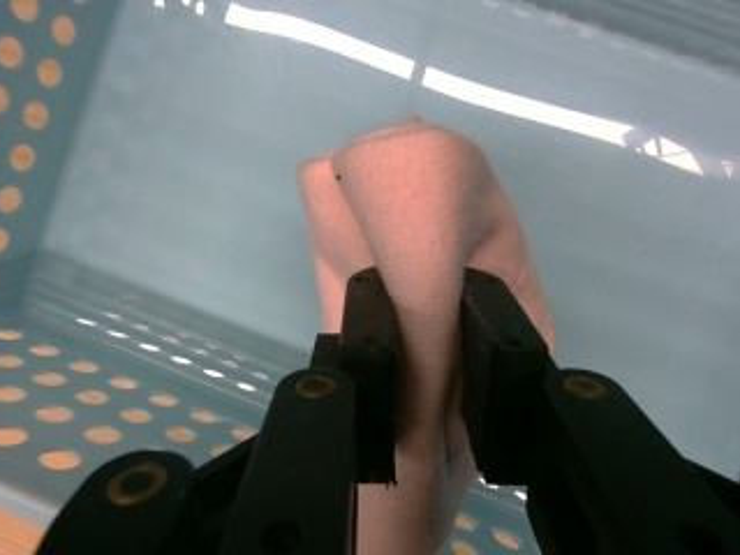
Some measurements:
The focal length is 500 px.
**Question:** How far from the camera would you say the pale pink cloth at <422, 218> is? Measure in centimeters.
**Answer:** 9.1

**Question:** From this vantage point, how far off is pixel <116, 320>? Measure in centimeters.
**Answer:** 19.2

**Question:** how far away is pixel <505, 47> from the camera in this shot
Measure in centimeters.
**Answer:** 17.5

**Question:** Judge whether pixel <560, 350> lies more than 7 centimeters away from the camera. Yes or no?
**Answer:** yes

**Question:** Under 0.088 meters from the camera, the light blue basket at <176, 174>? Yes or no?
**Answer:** no

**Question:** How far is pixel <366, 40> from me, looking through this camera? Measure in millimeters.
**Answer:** 180

